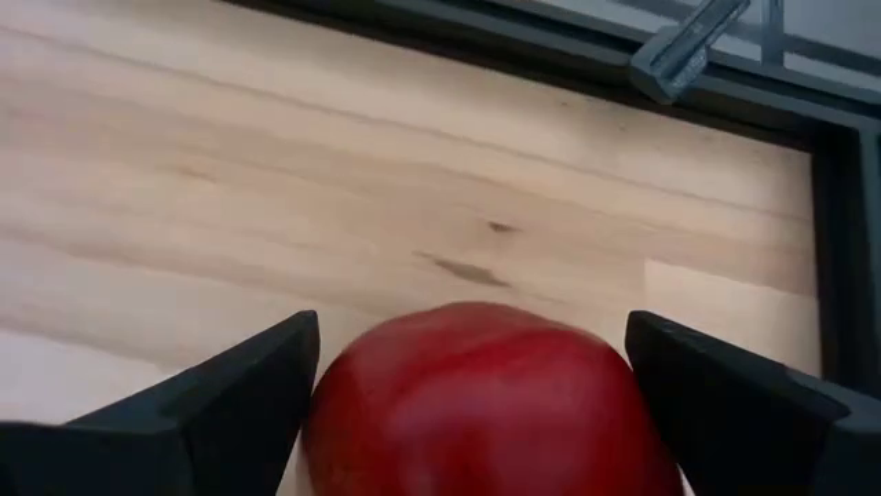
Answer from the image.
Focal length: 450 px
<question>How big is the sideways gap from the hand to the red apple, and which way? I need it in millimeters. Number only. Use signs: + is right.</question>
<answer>-4</answer>
